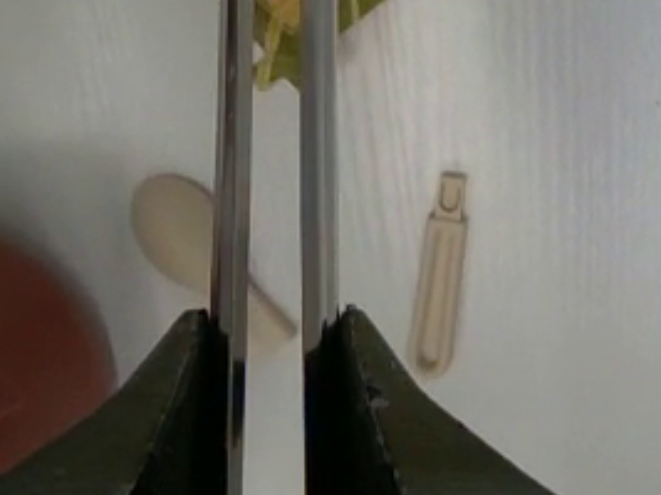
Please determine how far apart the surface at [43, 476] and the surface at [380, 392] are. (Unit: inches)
1.6 in.
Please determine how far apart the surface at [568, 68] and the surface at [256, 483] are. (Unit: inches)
7.7 in.
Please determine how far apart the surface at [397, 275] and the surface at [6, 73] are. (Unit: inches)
6.2 in.
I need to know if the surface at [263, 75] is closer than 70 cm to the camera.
Yes.
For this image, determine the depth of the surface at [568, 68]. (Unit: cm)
29.9 cm.
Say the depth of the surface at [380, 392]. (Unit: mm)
112 mm.
